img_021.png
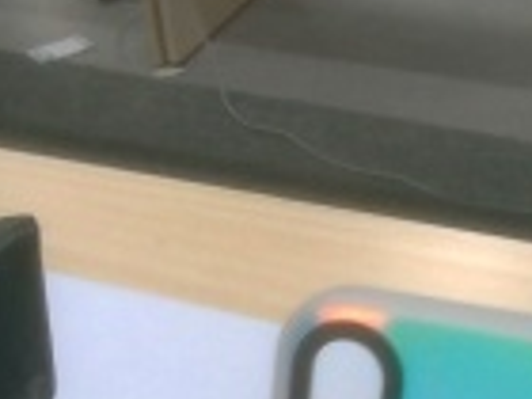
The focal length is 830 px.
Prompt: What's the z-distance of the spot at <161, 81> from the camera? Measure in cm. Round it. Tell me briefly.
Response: Estimated at 182 cm.

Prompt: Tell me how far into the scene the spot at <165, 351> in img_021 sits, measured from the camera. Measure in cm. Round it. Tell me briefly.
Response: Its depth is about 32 cm.

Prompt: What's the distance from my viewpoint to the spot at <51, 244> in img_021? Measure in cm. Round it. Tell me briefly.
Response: Estimated at 40 cm.

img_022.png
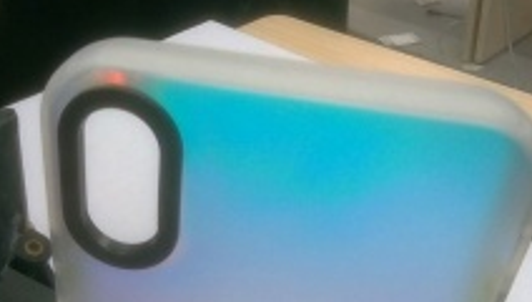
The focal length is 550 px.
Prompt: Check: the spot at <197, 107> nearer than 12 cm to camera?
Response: Yes

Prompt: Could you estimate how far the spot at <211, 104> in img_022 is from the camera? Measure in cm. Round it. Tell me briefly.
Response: Looks like 8 cm.

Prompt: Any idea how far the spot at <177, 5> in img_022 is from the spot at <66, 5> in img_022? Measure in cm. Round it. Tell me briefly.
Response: The distance is about 32 cm.

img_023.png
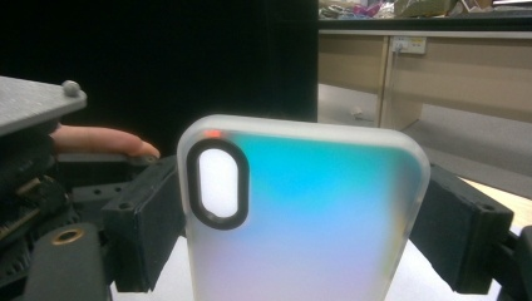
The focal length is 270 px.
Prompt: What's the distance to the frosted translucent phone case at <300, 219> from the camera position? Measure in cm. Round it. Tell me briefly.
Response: Depth: 8 cm.

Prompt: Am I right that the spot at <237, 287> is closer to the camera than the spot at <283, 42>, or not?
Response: Yes

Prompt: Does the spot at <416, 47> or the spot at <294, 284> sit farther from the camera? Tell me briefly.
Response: That would be the spot at <416, 47>.

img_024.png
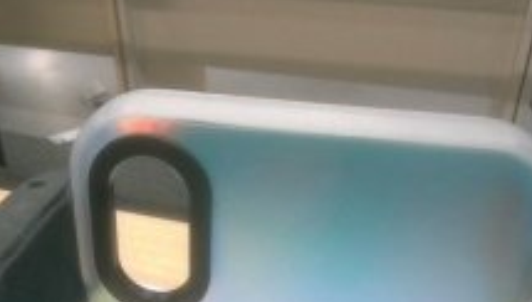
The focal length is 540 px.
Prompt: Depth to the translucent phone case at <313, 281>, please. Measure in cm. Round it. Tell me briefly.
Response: Roughly 8 cm.

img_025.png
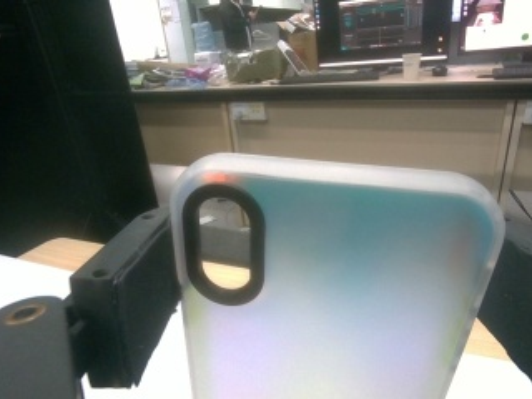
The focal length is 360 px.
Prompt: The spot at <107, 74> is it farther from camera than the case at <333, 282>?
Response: Yes

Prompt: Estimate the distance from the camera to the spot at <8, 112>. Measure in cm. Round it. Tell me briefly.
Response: Looks like 130 cm.

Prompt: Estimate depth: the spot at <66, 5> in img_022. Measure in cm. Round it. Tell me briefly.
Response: Depth: 116 cm.

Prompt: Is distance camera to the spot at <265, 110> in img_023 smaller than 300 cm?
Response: Yes

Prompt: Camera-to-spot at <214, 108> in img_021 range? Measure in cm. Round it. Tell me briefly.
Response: Somewhere near 173 cm.

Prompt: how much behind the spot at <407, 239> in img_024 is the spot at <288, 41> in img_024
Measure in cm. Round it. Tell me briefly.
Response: The gap is 152 cm.

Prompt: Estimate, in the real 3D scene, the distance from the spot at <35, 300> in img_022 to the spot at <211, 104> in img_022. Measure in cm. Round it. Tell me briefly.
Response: The distance is about 9 cm.

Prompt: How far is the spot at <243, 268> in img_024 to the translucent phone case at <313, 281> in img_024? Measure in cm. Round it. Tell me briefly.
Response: approx 1 cm

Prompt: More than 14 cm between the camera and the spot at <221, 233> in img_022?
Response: No

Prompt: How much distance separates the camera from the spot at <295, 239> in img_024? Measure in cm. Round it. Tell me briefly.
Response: The spot at <295, 239> in img_024 sits about 8 cm away.

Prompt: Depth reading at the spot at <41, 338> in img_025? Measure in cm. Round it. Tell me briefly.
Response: 6 cm.

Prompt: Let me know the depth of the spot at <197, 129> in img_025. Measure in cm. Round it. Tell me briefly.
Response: Somewhere near 182 cm.

